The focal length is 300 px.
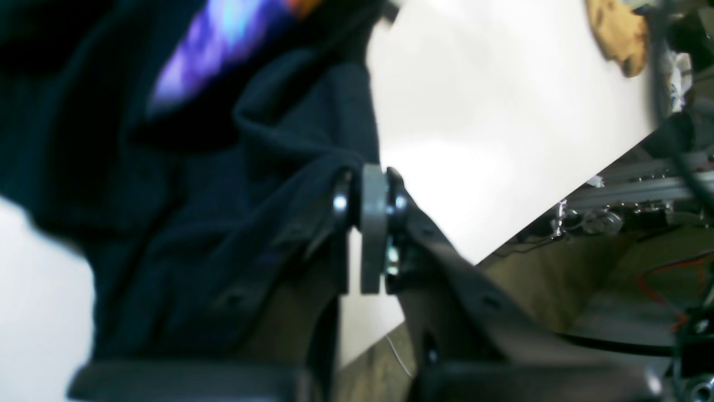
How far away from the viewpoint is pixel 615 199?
764mm

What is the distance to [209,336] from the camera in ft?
0.174

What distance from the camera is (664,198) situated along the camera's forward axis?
2.322 ft

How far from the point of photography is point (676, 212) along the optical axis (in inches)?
27.29
